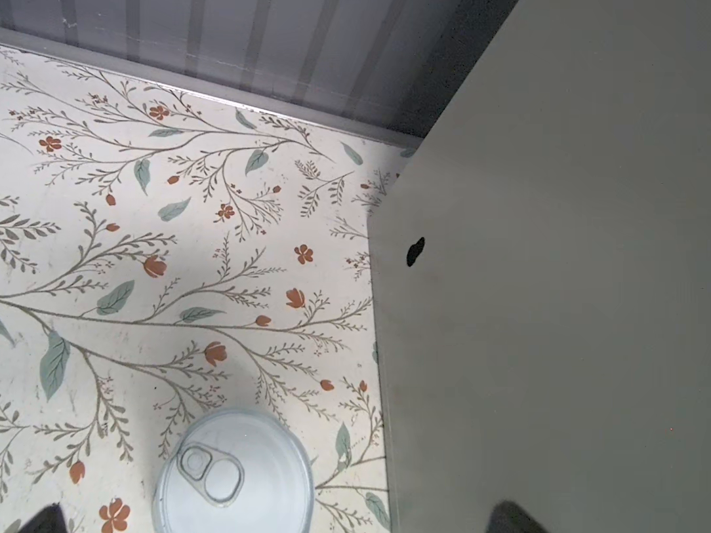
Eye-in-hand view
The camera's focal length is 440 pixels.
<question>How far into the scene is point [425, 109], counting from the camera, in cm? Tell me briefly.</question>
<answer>The range from the camera to point [425, 109] is 51 centimetres.</answer>
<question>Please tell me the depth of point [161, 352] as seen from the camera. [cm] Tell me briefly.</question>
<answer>Looking through the camera, point [161, 352] is about 27 centimetres away.</answer>
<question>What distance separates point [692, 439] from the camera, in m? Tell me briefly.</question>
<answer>The z-distance from the camera to point [692, 439] is 0.15 metres.</answer>
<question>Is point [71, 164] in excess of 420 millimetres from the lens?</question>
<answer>no</answer>
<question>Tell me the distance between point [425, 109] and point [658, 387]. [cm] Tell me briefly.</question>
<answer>The actual distance between point [425, 109] and point [658, 387] is close to 40 centimetres.</answer>
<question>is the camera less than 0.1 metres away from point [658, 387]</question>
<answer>no</answer>
